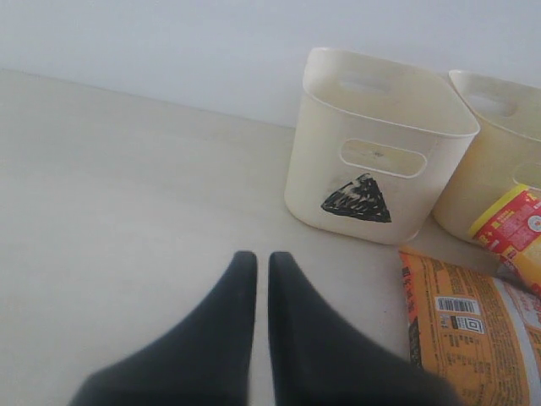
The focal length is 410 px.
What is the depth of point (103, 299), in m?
0.339
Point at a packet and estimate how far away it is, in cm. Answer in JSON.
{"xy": [476, 326], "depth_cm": 32.5}
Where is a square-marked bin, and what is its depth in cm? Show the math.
Position in the image: (385, 131)
Edges: (296, 130), (454, 168)
Span in the image = √((454 - 296)² + (168 - 130)²) = 163 px
Actual span ≈ 16.0 cm
Distance from the camera = focal length · actual span / span in the image = 410 · 16.0 / 163 = 40.2 cm
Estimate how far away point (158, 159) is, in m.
0.535
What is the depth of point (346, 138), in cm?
39.1
